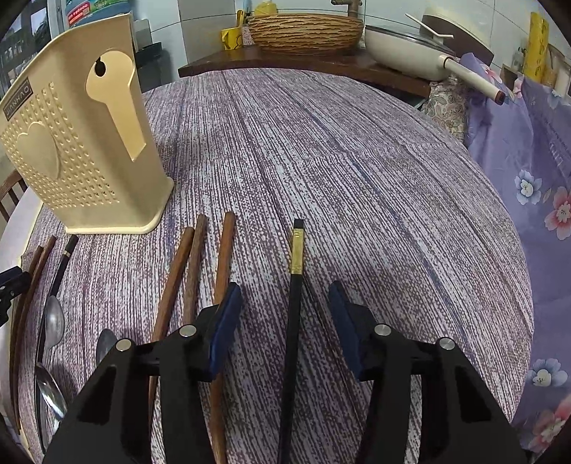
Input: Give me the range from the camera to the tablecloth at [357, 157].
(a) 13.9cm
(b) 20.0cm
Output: b
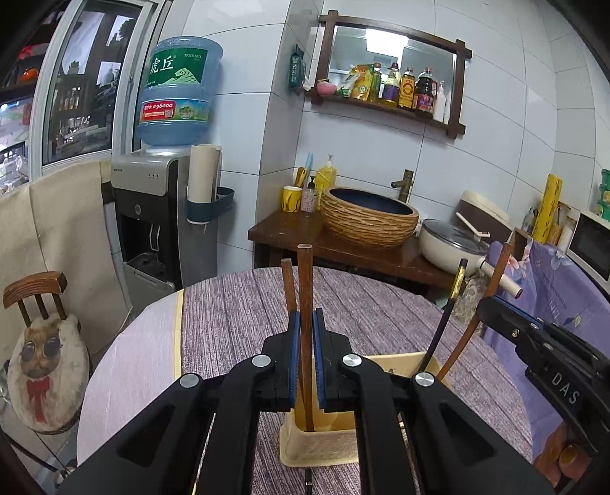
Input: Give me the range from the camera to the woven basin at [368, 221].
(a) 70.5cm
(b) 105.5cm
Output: a
